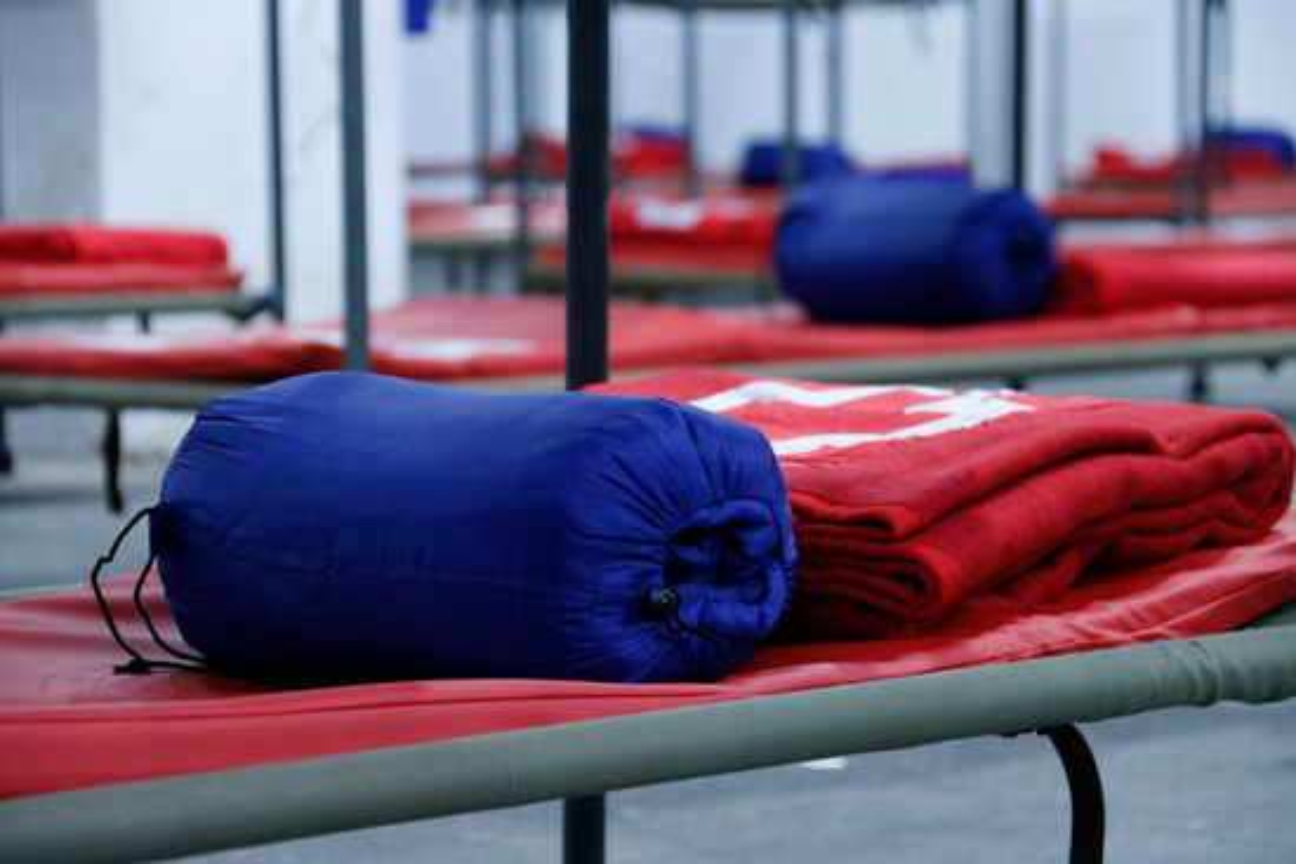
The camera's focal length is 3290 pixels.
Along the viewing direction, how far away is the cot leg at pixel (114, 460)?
Estimated at 3.76 meters.

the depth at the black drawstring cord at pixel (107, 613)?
The camera is 2.09 meters from the black drawstring cord at pixel (107, 613).

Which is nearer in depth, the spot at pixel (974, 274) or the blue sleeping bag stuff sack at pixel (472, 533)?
The blue sleeping bag stuff sack at pixel (472, 533).

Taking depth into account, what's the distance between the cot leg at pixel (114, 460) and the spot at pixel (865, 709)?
They're about 1.97 meters apart.

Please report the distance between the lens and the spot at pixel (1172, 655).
Looks like 2.05 meters.

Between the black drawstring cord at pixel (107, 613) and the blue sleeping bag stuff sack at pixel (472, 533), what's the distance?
About 0.29 meters.

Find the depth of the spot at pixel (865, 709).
Depth: 1.94 meters.

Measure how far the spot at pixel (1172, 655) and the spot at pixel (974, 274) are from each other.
Around 2.00 meters.

